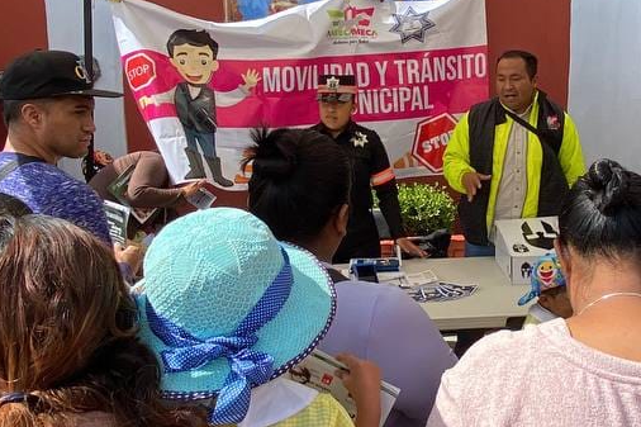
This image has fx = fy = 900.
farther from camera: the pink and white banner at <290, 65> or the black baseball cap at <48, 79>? The pink and white banner is more distant.
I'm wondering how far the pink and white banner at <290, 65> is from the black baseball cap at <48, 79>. About 6.3 feet apart.
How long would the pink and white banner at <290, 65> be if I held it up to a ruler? About 5.3 feet, I think.
